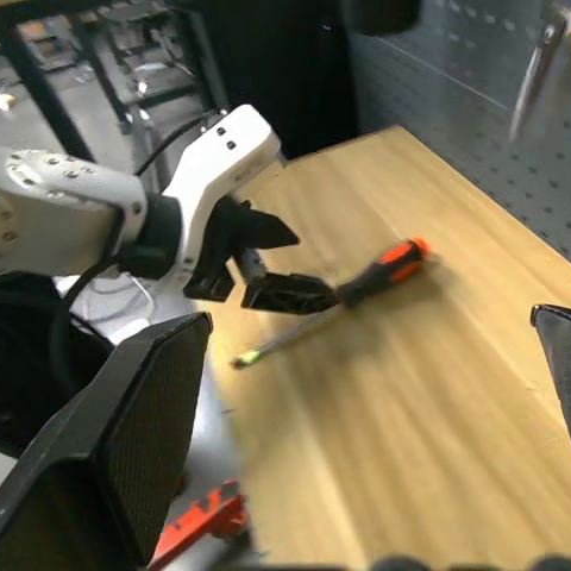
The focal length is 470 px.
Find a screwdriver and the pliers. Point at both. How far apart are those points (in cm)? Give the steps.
Screwdriver: at (402, 261), depth ≈ 37.7 cm
Pliers: at (538, 71), depth ≈ 33.3 cm
Difference in the image plane ≈ 16.1 cm
Depth difference = 37.7 − 33.3 = 4.4 cm
Distance = √(difference in the image plane² + depth difference²) = √(16.1² + 4.4²) = 16.7 cm
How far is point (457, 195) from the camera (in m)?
0.467
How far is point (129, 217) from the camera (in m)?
0.248
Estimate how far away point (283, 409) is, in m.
0.320
